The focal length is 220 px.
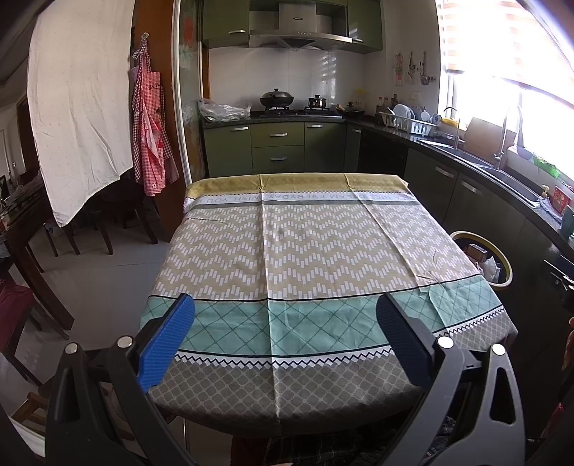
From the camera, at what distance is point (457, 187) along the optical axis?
0.766m

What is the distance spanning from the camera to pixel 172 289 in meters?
0.300

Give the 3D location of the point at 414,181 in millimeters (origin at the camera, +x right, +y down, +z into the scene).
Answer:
(738, -303, 1073)

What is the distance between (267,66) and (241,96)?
1.419 feet

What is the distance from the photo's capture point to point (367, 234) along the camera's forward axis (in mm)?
413

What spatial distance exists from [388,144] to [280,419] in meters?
1.500

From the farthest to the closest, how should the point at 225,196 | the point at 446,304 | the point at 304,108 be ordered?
the point at 304,108 → the point at 225,196 → the point at 446,304

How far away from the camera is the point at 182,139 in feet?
3.724

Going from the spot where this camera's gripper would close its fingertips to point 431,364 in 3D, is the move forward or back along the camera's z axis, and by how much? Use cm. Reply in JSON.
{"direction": "back", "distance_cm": 7.6}

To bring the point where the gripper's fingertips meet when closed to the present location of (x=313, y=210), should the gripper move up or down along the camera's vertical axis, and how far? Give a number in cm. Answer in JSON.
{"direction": "up", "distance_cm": 8.9}

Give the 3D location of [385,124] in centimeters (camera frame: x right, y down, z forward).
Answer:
(84.3, -91.9, 154.1)

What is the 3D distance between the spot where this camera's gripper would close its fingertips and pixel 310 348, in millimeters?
142

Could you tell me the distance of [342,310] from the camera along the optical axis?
0.892ft

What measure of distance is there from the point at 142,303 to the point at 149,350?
134.6 cm

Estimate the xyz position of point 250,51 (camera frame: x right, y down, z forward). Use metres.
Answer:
(-0.354, -1.873, 1.653)

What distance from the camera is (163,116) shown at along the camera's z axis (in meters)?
1.045

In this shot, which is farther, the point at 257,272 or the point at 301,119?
the point at 301,119

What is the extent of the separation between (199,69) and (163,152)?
99.6 cm

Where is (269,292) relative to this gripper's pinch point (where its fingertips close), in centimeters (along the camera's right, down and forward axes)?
(-2.1, 4.6, 16.9)

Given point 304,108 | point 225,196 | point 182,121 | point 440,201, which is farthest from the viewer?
point 304,108

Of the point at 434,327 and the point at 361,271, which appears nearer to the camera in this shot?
the point at 434,327

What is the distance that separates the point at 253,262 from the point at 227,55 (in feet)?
7.662

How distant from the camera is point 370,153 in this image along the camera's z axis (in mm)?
1501

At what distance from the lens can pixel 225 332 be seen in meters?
0.246

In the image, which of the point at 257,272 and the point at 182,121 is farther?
the point at 182,121

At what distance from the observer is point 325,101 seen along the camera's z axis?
1.849 meters

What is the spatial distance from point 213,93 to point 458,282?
2428 mm
